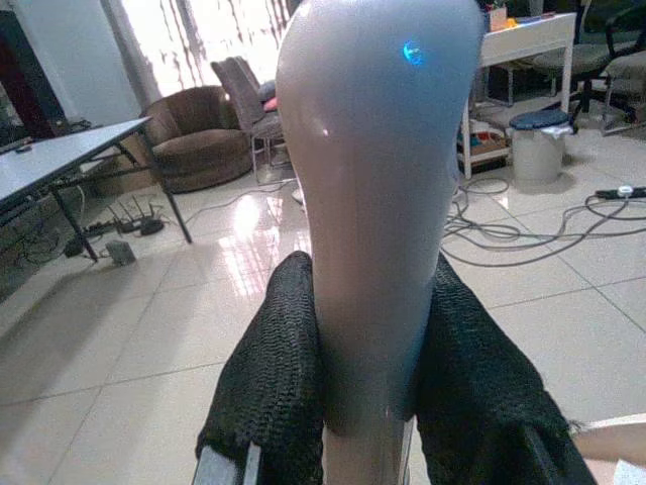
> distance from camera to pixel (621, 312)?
1073 mm or so.
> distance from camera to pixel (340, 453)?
82 mm or so.
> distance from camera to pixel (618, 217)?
1422 mm or so.
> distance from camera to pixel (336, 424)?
76 mm or so.
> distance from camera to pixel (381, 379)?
69 mm or so.
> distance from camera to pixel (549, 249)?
1355 mm or so.
